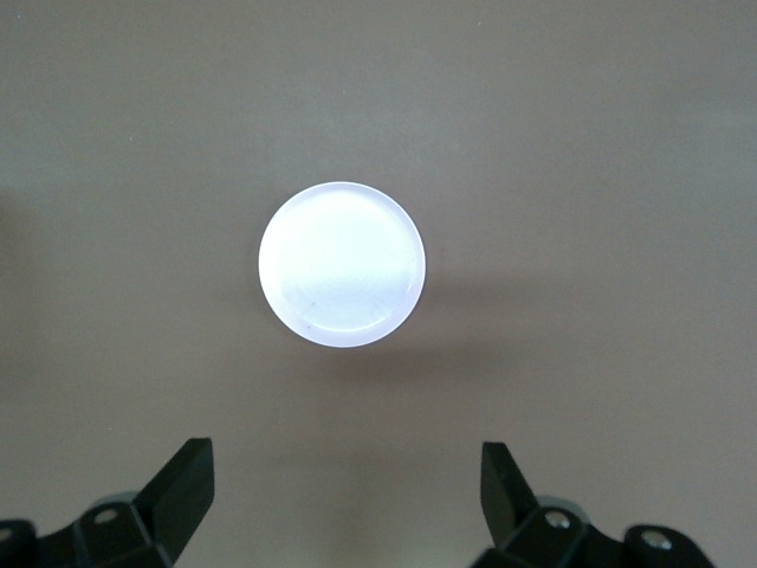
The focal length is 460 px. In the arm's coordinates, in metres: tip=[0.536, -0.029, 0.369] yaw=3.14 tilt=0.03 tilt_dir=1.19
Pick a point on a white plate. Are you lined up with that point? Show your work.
White plate: at (341, 264)
Where the gripper would land: (372, 292)
Error right in the picture ≈ -0.035 m
Error up in the picture ≈ 0.033 m
Picture right, in the arm's axes = (cos(yaw), sin(yaw)) = (cos(3.14), sin(3.14)) = (-1.000, 0.002)
Picture up, in the arm's axes = (-sin(yaw), cos(yaw)) = (-0.002, -1.000)
Move = error right · picture right + error up · picture up = -0.035 · (-1.000, 0.002) + 0.033 · (-0.002, -1.000) = (0.035, -0.033) m
Target = tip + move = (0.536, -0.029) + (0.035, -0.033) = (0.571, -0.062) m
Distance to move = √(0.035² + (-0.033)²) = 0.048 m
Lined up (within 0.02 m)? 0.048 ≥ 0.02, so no
